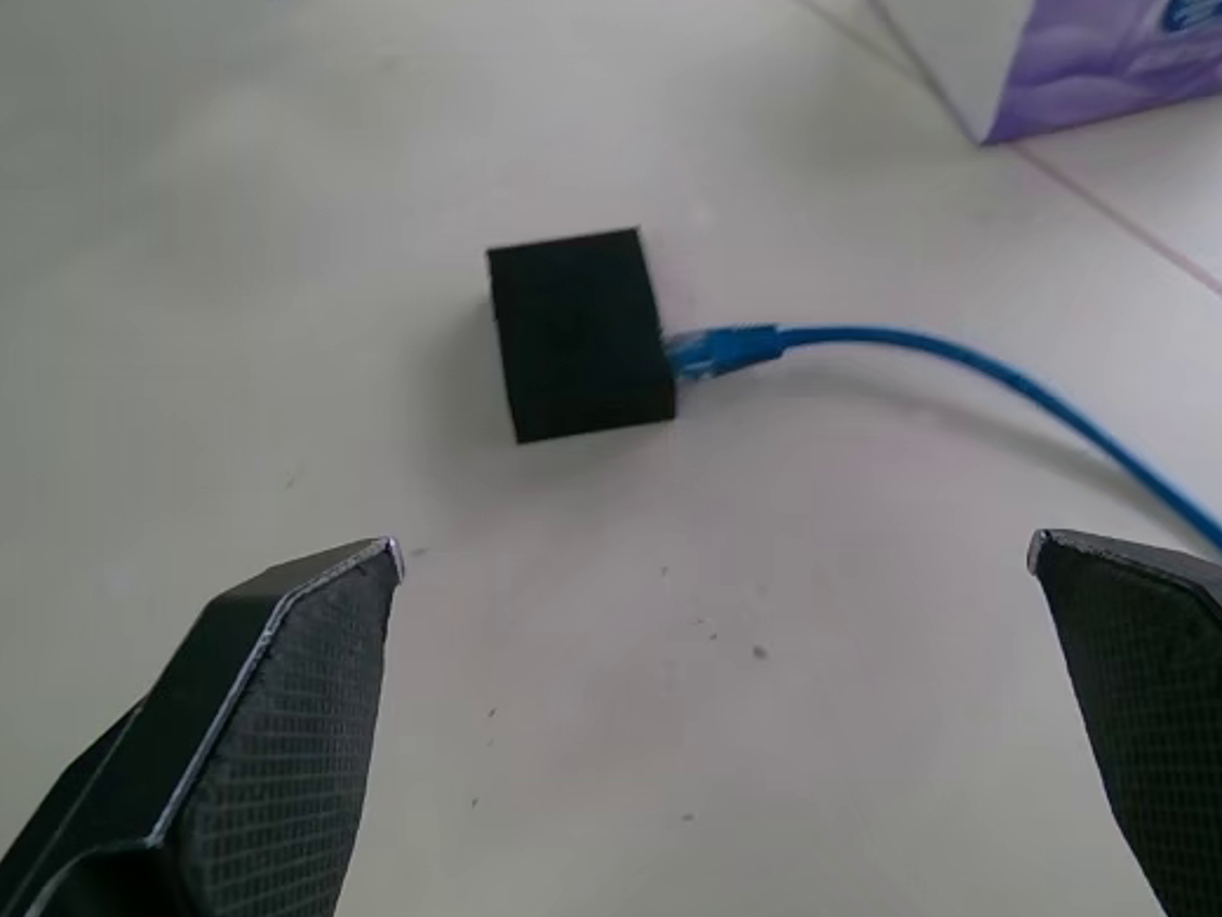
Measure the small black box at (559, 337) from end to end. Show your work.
Actual size ~ 4.2 cm
Endpoints: (502, 346), (660, 322)
Apparent size = sqrt((660 - 502)**2 + (346 - 322)**2) = 160 px
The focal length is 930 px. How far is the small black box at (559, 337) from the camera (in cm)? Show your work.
Depth = focal length * actual size / apparent size = 930 * 4.2 / 160 = 24.4 cm
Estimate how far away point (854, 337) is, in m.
0.259
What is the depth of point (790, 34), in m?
0.341
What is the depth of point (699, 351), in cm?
24.8
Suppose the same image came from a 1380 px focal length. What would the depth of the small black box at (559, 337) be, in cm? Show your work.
Depth = focal length * actual size / apparent size = 1380 * 4.2 / 160 = 36.2 cm
